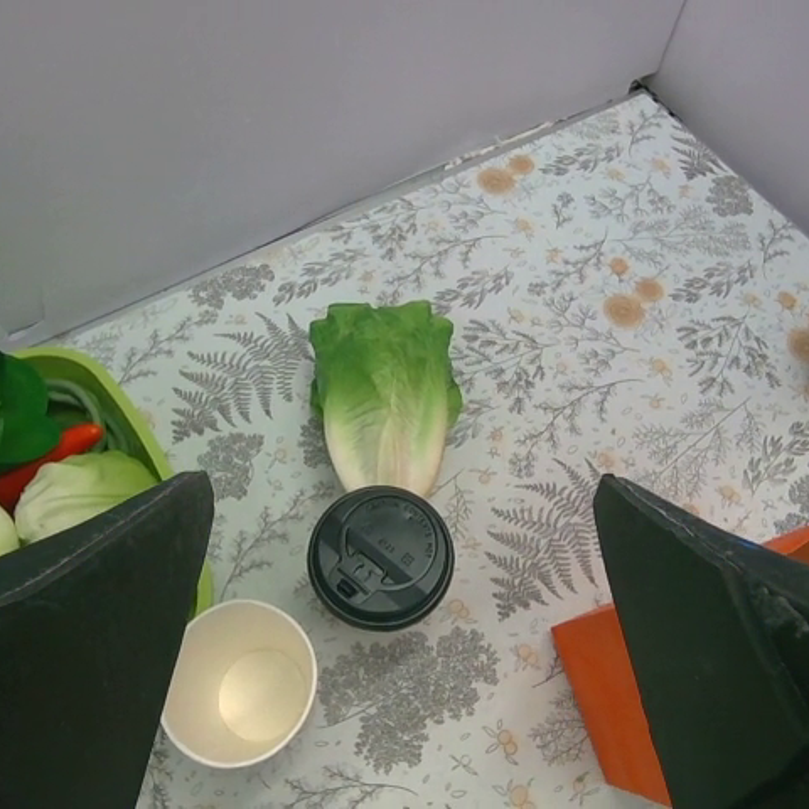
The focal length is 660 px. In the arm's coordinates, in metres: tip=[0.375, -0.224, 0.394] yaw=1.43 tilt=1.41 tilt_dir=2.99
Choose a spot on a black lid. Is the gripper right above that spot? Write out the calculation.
Black lid: at (380, 555)
Spot straight below the gripper: (362, 698)
Gap right in the image: about 0.005 m
Gap up in the image: about 0.066 m
Image right, in the arm's axes = (cos(yaw), sin(yaw)) = (cos(1.43), sin(1.43)) = (0.140, 0.990)
Image up, in the arm's axes = (-sin(yaw), cos(yaw)) = (-0.990, 0.140)
Move = gap right * image right + gap up * image up = 0.005 * (0.140, 0.990) + 0.066 * (-0.990, 0.140) = (-0.065, 0.014) m
New position = tip + move = (0.375, -0.224) + (-0.065, 0.014) = (0.310, -0.210) m
Length of the move = sqrt((-0.065)^2 + 0.014^2) = 0.066 m
Lined up (within 0.02 m)? 0.066 >= 0.02, so no
